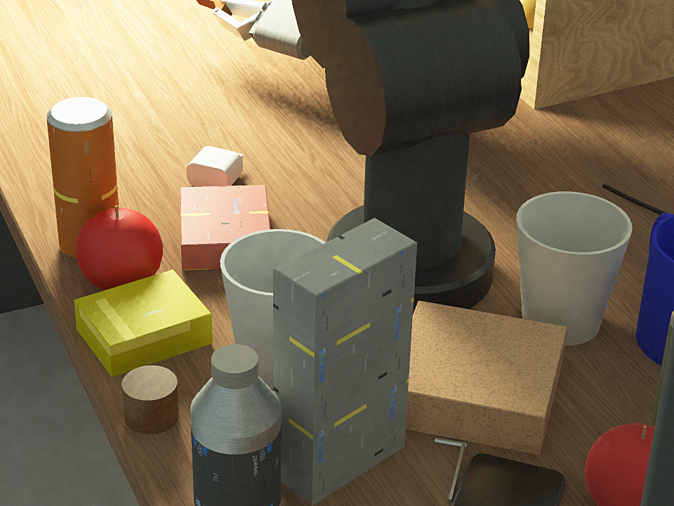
Question: Estimate the true distance between the box at pixel (342, 356) and the point at (649, 280).
A: 100.3 cm B: 54.9 cm C: 30.1 cm
Answer: C

Question: Tell me if the can at pixel (81, 165) is nearer to the camera than 300 cm.
A: Yes B: No
Answer: A

Question: Tell me the distance from the camera to the point at (545, 74).
A: 151.2 cm B: 98.1 cm
Answer: A

Question: Of the two, the box at pixel (342, 356) and the point at (474, 328), which one is farther back?
A: the box at pixel (342, 356) B: the point at (474, 328)
Answer: B

Question: Please tell me whether the hex key at pixel (458, 464) or the point at (223, 82) is farther from the camera.
A: the hex key at pixel (458, 464) B: the point at (223, 82)
Answer: B

Question: Distance of the cylinder at pixel (150, 399) from the lens?
A: 109.3 cm B: 73.2 cm C: 163.0 cm
Answer: A

Question: distance the cylinder at pixel (150, 399) and the hex key at pixel (458, 464)
A: 40.2 cm B: 22.6 cm
Answer: B

Question: Less than 300 cm from the camera: is that where the point at (649, 280) is?
A: Yes B: No
Answer: A

